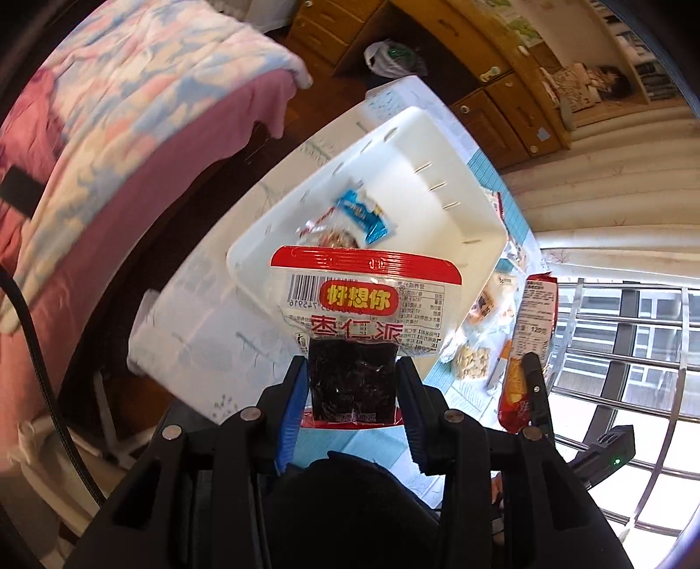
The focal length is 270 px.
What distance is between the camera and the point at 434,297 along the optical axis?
0.360ft

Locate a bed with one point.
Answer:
(131, 101)

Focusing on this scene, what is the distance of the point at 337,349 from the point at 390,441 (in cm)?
35.3

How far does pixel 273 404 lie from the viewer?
82mm

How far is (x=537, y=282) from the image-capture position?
22.4 cm

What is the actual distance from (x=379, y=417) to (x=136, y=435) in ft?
4.10

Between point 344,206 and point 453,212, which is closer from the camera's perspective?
point 344,206

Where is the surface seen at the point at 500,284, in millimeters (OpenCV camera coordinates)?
(274, -22, 429)

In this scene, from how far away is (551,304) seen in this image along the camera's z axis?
20.9 cm

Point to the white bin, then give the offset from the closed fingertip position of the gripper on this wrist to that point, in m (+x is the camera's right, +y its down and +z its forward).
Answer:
(446, 145), offset (0.140, -0.248, 0.187)

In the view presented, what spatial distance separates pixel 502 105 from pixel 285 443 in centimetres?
111.1

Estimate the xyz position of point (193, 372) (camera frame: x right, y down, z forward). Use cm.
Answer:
(-18.7, 9.2, 28.2)

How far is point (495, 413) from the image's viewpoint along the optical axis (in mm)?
488

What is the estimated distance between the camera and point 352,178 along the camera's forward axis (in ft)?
1.16

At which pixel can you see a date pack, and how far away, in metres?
(365,307), 0.108 metres

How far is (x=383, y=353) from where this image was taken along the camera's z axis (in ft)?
0.36

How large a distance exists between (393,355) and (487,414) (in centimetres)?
51.1

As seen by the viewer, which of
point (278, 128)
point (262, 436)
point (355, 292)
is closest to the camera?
point (262, 436)

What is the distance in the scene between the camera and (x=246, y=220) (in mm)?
307

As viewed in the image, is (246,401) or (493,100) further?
(493,100)
